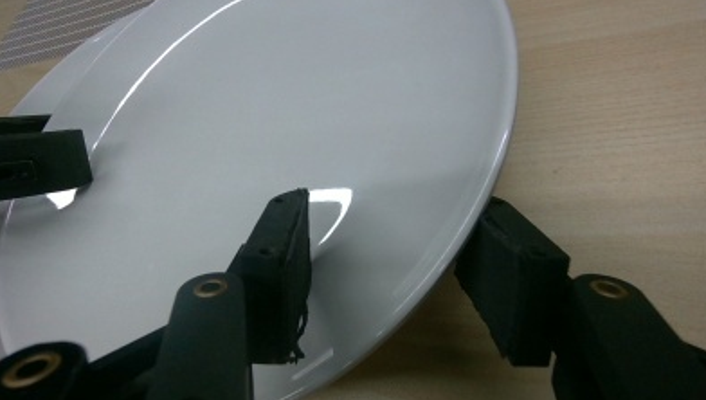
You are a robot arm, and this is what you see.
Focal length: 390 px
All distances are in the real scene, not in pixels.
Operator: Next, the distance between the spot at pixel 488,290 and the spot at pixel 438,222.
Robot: 1.8 cm.
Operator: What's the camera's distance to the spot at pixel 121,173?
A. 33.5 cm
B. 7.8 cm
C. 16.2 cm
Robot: C.
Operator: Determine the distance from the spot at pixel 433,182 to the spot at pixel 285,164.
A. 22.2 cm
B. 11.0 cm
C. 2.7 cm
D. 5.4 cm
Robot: D.
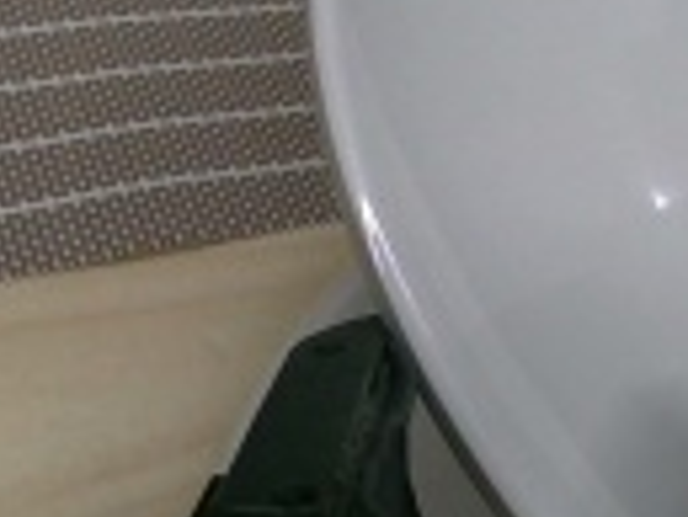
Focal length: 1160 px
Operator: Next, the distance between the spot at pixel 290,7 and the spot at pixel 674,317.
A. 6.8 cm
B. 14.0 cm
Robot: B.
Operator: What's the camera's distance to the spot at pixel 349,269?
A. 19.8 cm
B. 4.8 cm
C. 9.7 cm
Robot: A.
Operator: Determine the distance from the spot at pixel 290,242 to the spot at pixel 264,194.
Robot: 1.0 cm.
